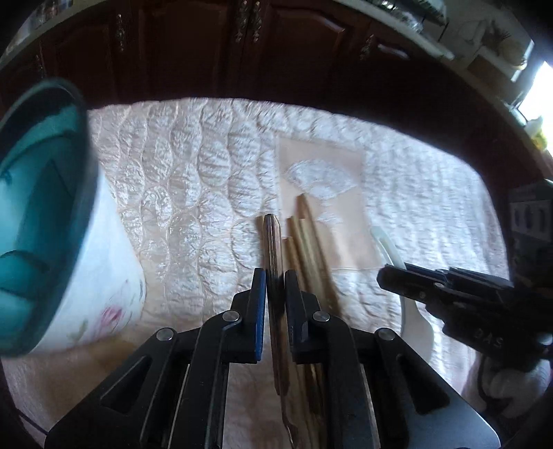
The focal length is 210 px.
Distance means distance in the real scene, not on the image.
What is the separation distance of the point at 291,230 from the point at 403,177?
6.79 inches

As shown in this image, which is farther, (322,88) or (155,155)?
(322,88)

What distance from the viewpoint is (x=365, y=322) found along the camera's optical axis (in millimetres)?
165

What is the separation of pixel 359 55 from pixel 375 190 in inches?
27.15

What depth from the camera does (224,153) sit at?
185mm

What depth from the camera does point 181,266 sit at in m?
0.155

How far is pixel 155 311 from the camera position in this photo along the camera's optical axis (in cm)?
13.4

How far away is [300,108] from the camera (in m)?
0.204

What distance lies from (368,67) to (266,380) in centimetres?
92.8

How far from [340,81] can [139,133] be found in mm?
773

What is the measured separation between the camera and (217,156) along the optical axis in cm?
18.4

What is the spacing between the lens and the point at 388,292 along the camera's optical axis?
183 millimetres

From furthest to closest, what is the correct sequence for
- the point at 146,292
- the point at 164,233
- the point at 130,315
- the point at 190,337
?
the point at 164,233, the point at 146,292, the point at 130,315, the point at 190,337

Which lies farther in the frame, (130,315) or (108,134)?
(108,134)

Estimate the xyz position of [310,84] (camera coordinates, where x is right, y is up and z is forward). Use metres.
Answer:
(0.137, 0.529, 0.658)

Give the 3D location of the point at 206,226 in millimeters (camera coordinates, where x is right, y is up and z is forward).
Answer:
(-57, 0, 173)

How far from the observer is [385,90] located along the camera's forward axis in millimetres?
673

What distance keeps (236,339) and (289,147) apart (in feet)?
0.585

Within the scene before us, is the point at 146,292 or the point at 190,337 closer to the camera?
the point at 190,337

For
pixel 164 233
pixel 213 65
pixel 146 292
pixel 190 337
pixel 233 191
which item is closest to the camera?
pixel 190 337

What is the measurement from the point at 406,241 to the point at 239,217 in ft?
0.632

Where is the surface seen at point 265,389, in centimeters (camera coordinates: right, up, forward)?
(-0.6, -12.0, 12.3)

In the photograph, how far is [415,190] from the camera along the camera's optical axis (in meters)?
0.239
